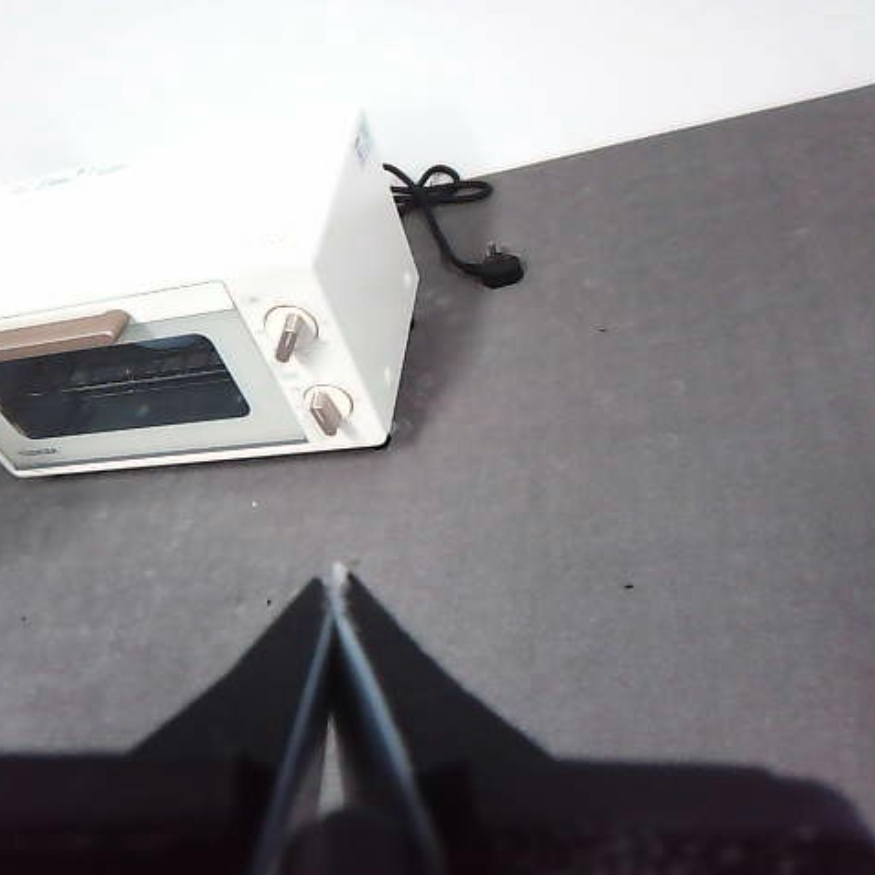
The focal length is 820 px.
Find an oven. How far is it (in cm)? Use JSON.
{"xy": [160, 301], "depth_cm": 55.7}
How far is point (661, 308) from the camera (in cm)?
67.5
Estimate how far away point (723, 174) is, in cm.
76.7
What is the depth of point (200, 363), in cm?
61.8
